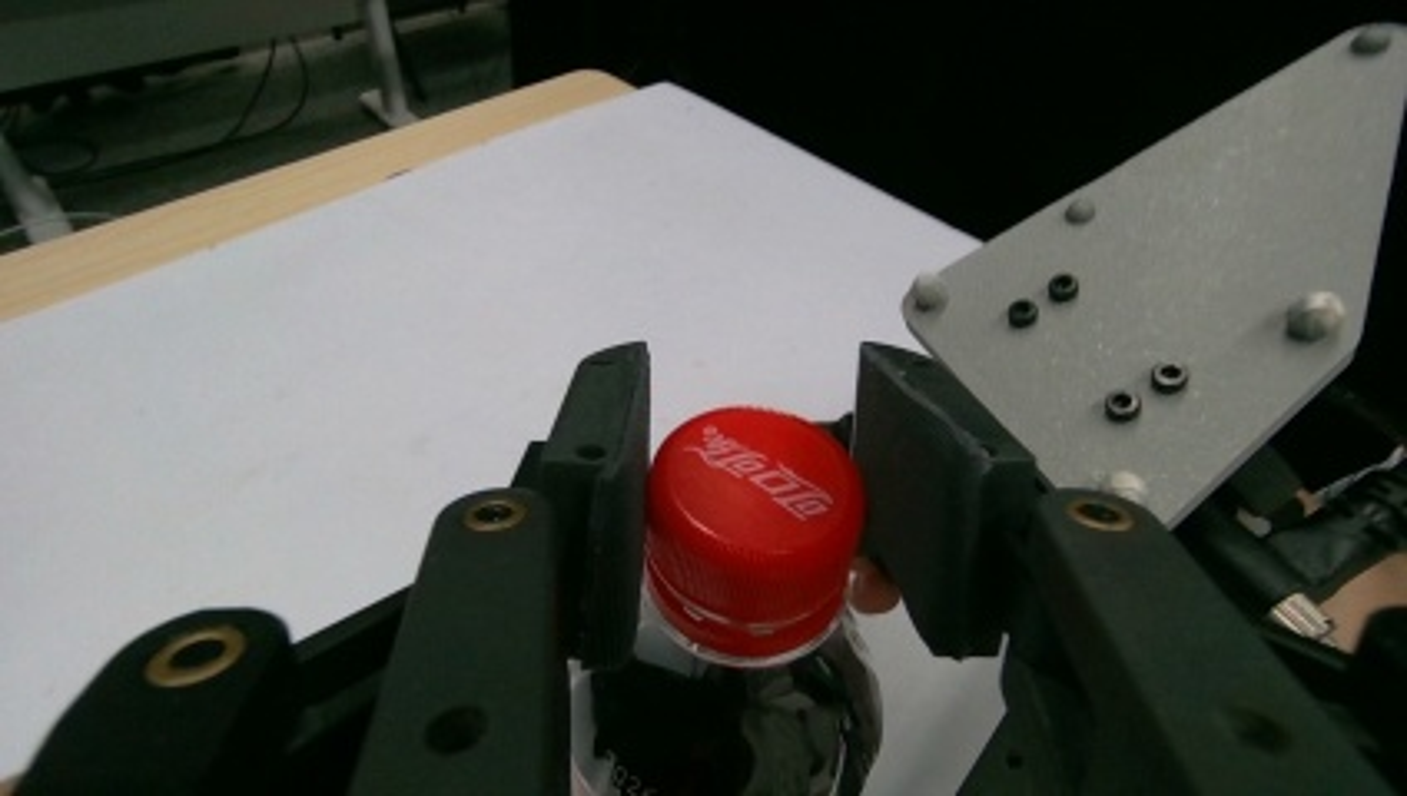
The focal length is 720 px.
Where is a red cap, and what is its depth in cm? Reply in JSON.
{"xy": [754, 475], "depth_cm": 9.5}
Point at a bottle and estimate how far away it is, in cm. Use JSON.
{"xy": [735, 714], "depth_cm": 12.4}
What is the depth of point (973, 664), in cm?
30.7
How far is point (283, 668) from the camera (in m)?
0.061
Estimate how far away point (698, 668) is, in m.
0.124
